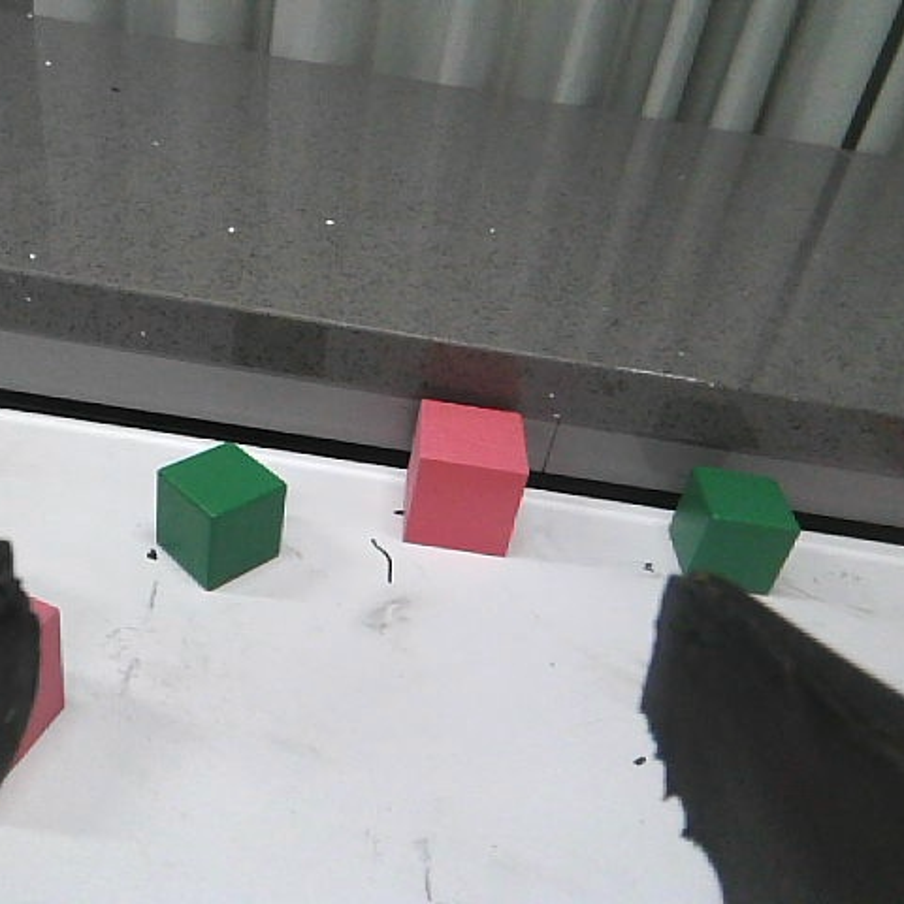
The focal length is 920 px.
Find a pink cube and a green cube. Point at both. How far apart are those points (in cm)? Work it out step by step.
Pink cube: at (468, 471), depth ≈ 49.0 cm
Green cube: at (221, 503), depth ≈ 45.2 cm
Offset across the image ≈ 12.6 cm
Depth offset = 49.0 - 45.2 = 3.8 cm
Distance = √(offset across the image² + depth offset²) = √(12.6² + 3.8²) = 13.2 cm
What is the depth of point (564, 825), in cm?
38.6
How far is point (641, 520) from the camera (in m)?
0.566
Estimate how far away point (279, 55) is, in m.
1.058
